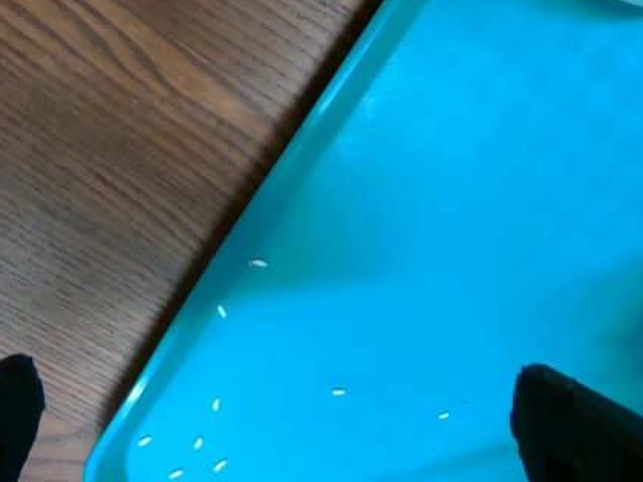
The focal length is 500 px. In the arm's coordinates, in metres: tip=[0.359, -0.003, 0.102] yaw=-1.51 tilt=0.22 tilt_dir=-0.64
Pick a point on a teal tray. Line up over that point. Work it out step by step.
Teal tray: pixel (499, 222)
Where the gripper would land: (237, 219)
Error right in the image ≈ 0.111 m
Error up in the image ≈ -0.006 m
Image right, in the arm's axes = (cos(yaw), sin(yaw)) = (cos(-1.51), sin(-1.51)) = (0.061, -0.998)
Image up, in the arm's axes = (-sin(yaw), cos(yaw)) = (0.998, 0.061)
Move = error right × image right + error up × image up = 0.111 × (0.061, -0.998) + (-0.006) × (0.998, 0.061) = (0.001, -0.111) m
Target = tip + move = (0.359, -0.003) + (0.001, -0.111) = (0.360, -0.114) m
Distance to move = √(0.001² + (-0.111)²) = 0.111 m
Already lined up (within 0.02 m)? 0.111 ≥ 0.02, so no
